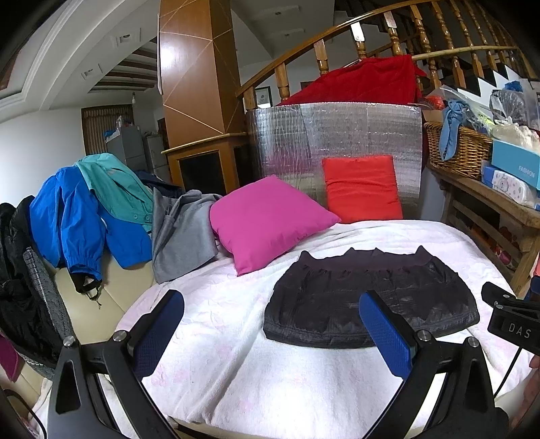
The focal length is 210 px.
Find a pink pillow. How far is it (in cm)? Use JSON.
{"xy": [261, 220], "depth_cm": 69.3}
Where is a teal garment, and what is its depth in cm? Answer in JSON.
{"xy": [124, 197], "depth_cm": 64.2}
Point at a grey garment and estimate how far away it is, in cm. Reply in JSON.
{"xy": [182, 233], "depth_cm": 75.7}
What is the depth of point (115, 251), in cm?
52.9
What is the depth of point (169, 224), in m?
0.736
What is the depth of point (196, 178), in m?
1.112
